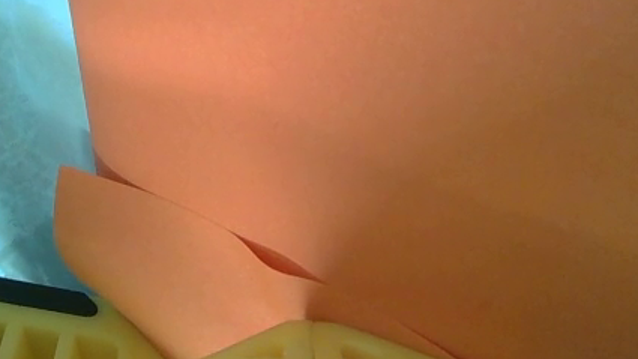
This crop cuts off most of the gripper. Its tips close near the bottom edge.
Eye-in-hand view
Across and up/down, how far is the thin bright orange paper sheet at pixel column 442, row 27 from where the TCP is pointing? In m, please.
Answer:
Right: 0.012 m; up: 0.056 m.
